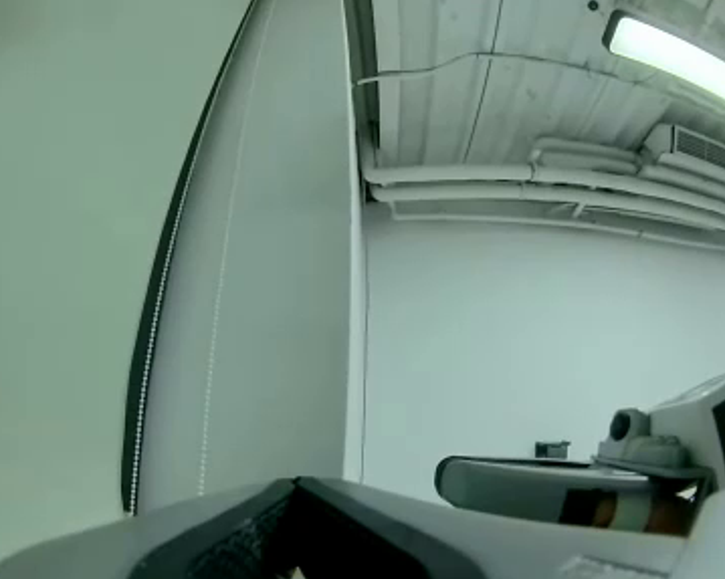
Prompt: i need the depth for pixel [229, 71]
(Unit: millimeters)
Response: 494 mm

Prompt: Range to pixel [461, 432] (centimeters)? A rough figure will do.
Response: 158 cm

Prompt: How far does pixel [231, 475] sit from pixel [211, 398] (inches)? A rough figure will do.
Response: 3 in

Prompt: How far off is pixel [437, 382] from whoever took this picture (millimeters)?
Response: 1674 mm

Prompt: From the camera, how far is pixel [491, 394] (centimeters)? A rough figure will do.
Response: 165 cm

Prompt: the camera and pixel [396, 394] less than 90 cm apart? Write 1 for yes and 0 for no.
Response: 0

